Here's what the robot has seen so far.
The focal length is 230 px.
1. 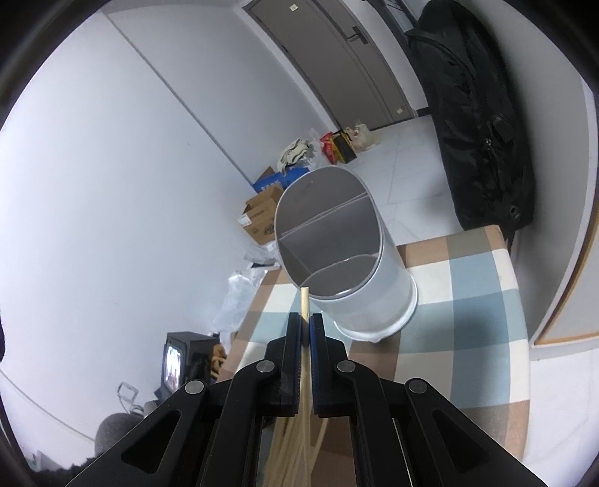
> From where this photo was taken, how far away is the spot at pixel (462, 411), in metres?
0.139 meters.
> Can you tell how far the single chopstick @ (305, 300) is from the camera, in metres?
0.128 meters.
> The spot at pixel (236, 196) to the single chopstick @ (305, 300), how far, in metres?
1.275 meters.
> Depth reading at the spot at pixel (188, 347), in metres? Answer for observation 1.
0.161 meters.
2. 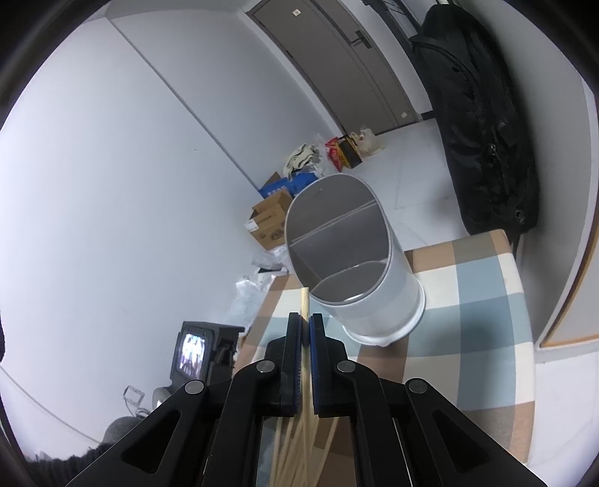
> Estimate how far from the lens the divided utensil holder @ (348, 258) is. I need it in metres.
0.244 meters.
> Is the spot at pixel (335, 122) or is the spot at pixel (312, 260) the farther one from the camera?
The spot at pixel (335, 122).
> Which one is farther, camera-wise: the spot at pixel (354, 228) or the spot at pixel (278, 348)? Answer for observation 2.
The spot at pixel (354, 228).
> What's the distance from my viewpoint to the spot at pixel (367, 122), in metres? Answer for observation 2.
2.035 meters.
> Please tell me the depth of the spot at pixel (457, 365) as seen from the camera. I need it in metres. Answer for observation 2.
0.178 meters.
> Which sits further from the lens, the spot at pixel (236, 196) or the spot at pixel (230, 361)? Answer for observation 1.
The spot at pixel (236, 196).
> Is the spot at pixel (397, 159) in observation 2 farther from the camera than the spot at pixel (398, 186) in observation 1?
Yep.
